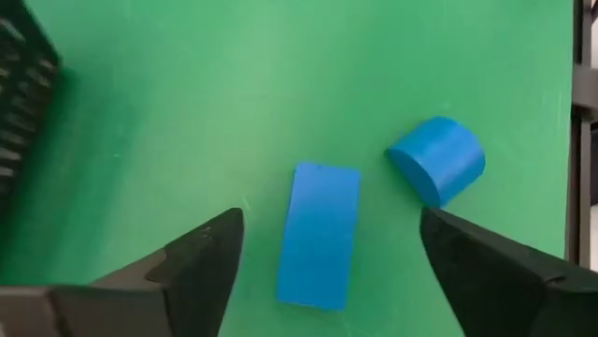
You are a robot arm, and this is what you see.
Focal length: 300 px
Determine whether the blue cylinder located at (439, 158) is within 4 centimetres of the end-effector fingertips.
No.
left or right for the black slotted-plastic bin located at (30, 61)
Left.
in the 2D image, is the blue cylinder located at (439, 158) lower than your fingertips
No.
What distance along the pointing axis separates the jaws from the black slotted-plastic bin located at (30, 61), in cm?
3.5 centimetres.
